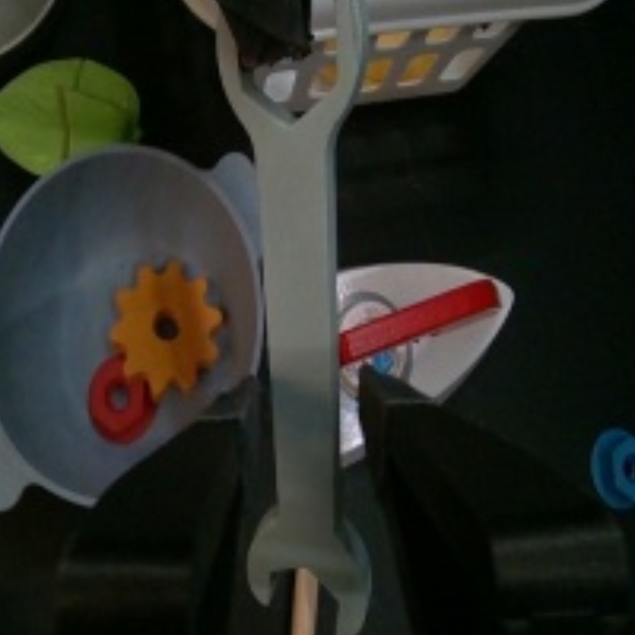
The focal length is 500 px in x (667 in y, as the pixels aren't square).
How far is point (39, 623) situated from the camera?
225mm

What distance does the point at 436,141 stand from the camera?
0.303m

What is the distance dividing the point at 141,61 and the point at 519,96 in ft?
0.754

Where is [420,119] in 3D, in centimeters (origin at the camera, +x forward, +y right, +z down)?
(30.4, 6.1, -8.9)

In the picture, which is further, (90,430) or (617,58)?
(617,58)

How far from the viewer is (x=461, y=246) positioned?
0.959 feet

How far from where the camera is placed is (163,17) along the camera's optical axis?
29.0cm

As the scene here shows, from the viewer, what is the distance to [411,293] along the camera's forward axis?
0.854 feet

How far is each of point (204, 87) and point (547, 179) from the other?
209mm

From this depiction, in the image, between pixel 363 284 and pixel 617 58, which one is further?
pixel 617 58

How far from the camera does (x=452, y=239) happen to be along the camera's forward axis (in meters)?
0.292

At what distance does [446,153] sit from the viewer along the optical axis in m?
0.302

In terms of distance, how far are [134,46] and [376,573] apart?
25.6 centimetres

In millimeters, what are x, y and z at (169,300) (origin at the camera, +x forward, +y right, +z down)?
(238, -71, -6)

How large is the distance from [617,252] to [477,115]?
10.4 cm

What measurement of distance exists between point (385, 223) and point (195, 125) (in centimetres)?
11.6

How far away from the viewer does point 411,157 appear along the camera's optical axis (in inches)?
11.71

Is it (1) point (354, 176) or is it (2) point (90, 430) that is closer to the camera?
(2) point (90, 430)

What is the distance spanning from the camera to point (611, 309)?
30.3 cm

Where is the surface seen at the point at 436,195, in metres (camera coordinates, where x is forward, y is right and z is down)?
(0.296, 0.069, -0.053)
